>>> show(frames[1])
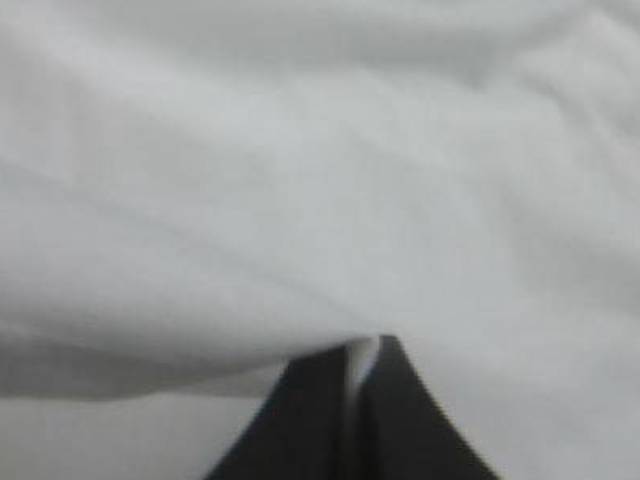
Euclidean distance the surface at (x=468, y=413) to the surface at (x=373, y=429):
5.7 inches
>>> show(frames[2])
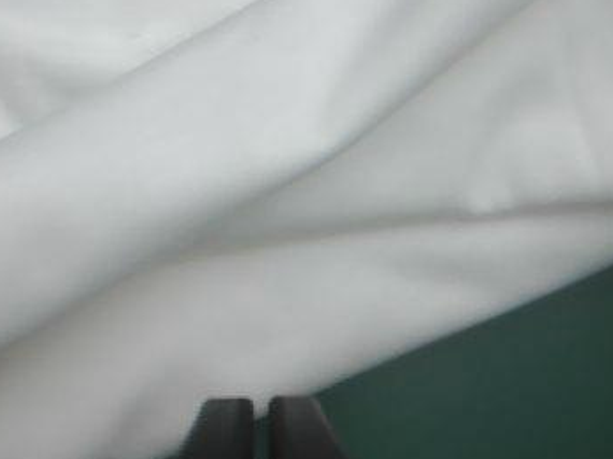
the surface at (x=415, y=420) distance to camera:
10.5 inches
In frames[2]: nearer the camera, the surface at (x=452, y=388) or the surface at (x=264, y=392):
the surface at (x=264, y=392)
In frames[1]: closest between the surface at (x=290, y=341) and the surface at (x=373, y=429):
the surface at (x=373, y=429)
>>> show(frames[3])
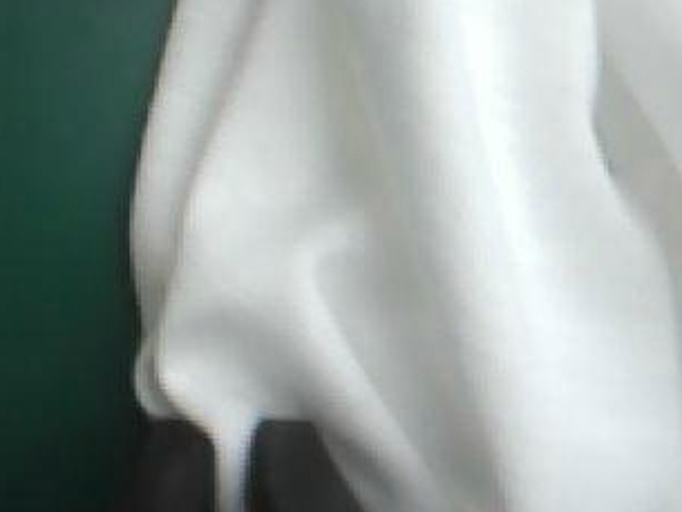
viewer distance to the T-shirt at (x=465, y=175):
4.3 inches
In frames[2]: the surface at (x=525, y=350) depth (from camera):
10.6 inches
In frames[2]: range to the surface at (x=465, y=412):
10.6 inches
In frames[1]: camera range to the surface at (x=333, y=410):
3.7 inches
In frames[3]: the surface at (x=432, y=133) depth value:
4.2 inches
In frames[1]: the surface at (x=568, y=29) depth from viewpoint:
11.4 inches
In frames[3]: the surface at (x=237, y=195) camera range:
4.4 inches
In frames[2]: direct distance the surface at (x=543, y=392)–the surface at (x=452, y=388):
1.1 inches
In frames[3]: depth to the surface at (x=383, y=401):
4.4 inches
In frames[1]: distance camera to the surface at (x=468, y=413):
9.0 inches
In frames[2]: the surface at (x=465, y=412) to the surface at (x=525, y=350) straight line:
1.0 inches
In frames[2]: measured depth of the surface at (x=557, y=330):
10.6 inches
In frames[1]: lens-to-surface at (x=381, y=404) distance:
3.8 inches
